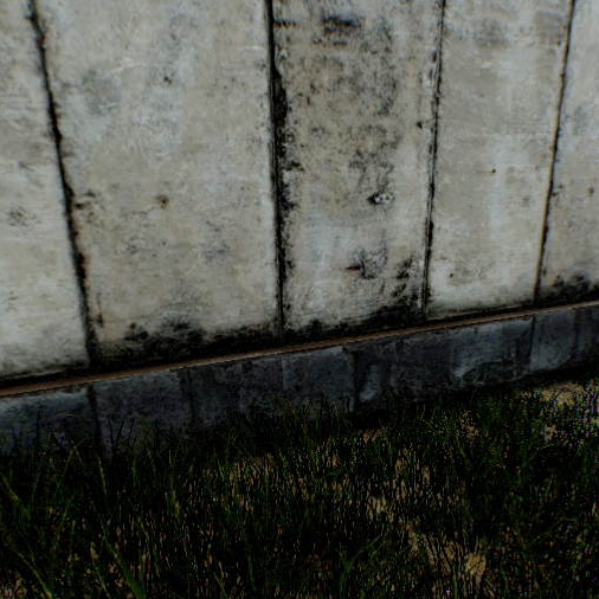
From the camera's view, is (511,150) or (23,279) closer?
(23,279)

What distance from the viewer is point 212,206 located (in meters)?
2.39

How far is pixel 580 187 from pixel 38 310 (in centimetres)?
436

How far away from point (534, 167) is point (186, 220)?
287 cm

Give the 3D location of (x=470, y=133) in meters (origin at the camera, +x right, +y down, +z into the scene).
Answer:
(1.31, -1.27, 2.91)

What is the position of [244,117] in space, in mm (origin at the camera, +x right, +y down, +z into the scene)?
(-343, -1127, 2330)

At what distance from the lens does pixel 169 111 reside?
2184 millimetres

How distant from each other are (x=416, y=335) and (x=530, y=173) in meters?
1.67

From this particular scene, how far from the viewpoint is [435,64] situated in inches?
106

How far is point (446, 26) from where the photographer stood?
8.70 ft

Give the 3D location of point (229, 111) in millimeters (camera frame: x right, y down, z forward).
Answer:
(-432, -1146, 2293)

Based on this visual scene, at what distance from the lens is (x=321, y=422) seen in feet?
9.84

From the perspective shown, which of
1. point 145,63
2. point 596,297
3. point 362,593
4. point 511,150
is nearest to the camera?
point 362,593

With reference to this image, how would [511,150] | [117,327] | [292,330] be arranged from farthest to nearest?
1. [511,150]
2. [292,330]
3. [117,327]

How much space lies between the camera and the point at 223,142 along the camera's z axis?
2.32 metres

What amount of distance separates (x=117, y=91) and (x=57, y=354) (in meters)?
1.57

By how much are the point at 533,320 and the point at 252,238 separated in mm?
2749

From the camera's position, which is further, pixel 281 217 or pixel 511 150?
pixel 511 150

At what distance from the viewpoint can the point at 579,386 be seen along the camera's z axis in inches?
152

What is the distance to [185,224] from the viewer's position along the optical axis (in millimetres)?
2355

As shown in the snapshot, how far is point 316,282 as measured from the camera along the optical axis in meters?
2.75

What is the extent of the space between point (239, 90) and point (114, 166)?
88cm
